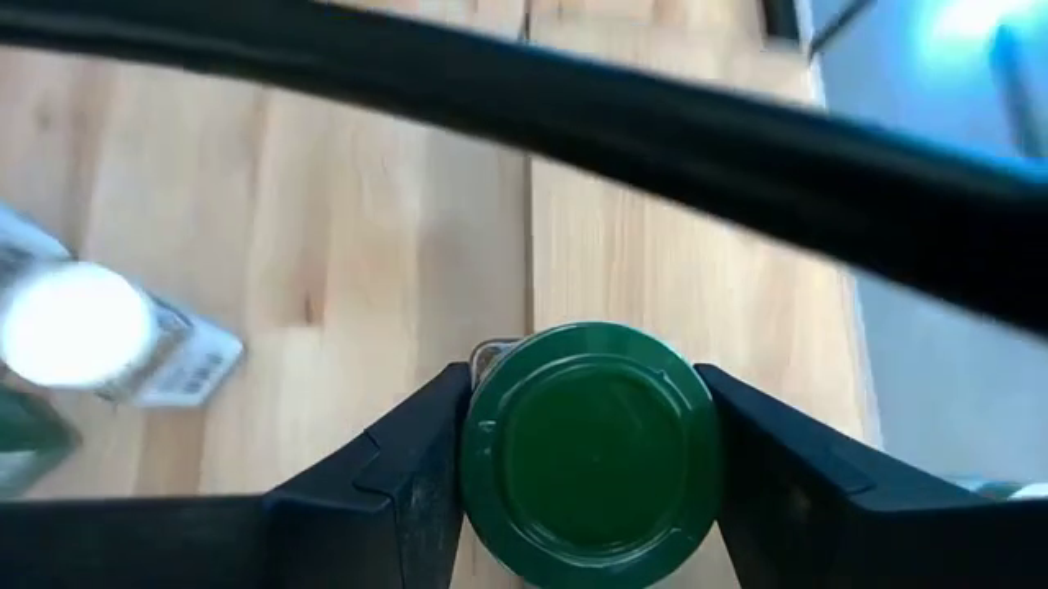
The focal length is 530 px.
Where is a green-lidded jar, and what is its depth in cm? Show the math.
Position in the image: (591, 452)
Edge pixels: (460, 455), (721, 455)
Apparent size = 721 - 460 = 261 px
Real size ≈ 4.2 cm
Distance from the camera = focal length * real size / apparent size = 530 * 4.2 / 261 = 8.5 cm
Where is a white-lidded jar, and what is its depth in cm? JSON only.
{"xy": [74, 328], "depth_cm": 18.7}
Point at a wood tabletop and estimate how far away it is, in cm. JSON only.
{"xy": [329, 213], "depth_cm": 32.4}
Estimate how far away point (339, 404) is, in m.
0.300
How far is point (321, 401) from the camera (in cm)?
29.8
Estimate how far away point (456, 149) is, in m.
0.349
